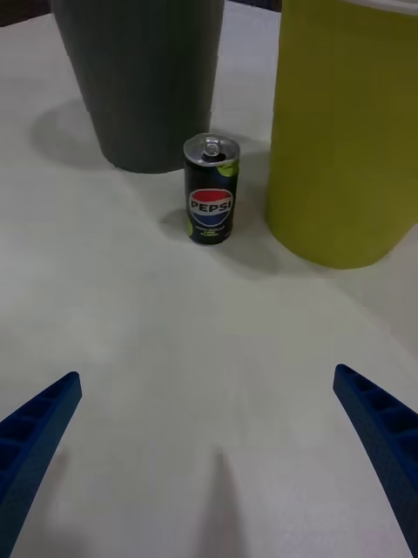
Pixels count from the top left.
The true width of the can is 4.9 cm.
The overall length of the can works out to 11.1 cm.
Looking through the camera, the can is about 30.1 cm away.
